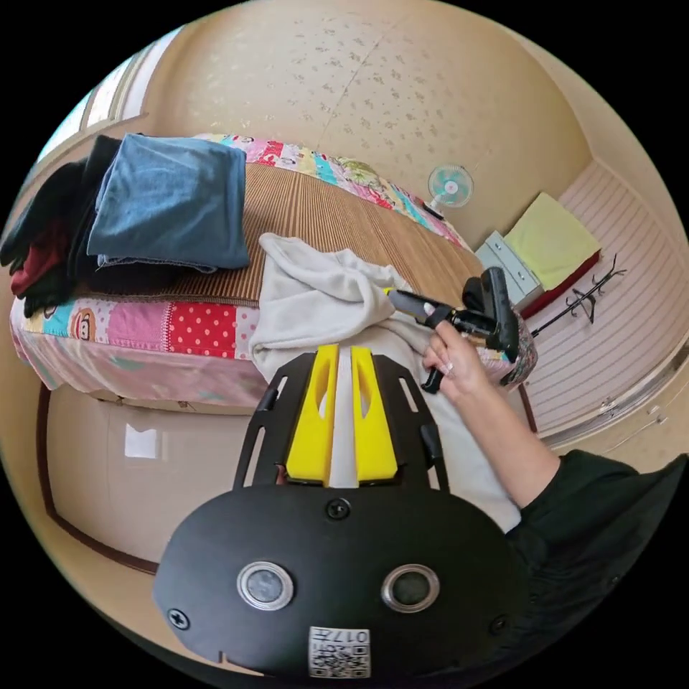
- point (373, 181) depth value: 138.7 centimetres
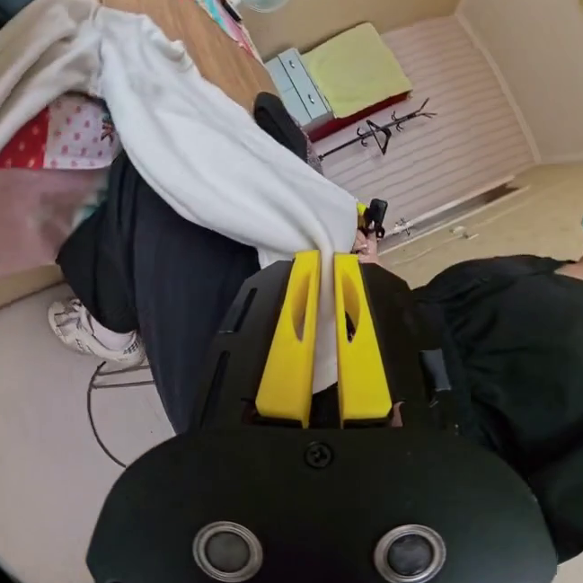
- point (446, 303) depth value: 45.5 centimetres
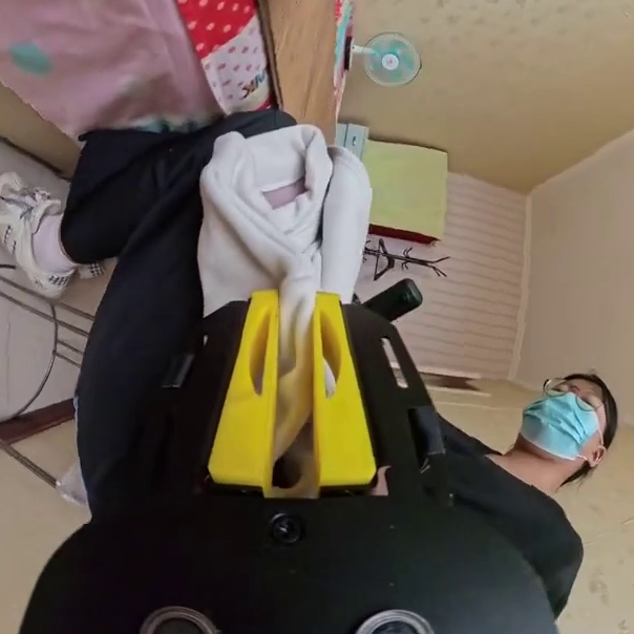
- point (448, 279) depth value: 383.7 centimetres
